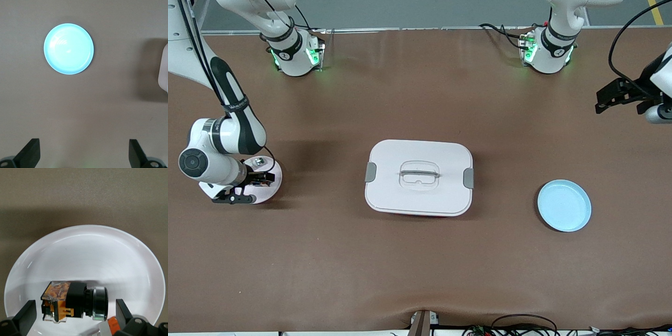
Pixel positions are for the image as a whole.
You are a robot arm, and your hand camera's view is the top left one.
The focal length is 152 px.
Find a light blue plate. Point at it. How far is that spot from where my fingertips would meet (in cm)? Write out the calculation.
Where the fingertips would meet: at (84, 147), depth ≈ 16.4 cm
Light blue plate: at (68, 49), depth ≈ 57.5 cm
Forward = object depth - fingertip depth = 57.5 - 16.4 = 41.1 cm
Right of the fingertips ≈ -8.6 cm
Down from the fingertips ≈ -21.9 cm
Total distance = √(forward² + right² + down²) = √(41.1² + (-8.6)² + (-21.9)²) = 47.4 cm
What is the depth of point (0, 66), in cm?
58.8
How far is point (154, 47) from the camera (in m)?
0.59
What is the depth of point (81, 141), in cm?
67.8
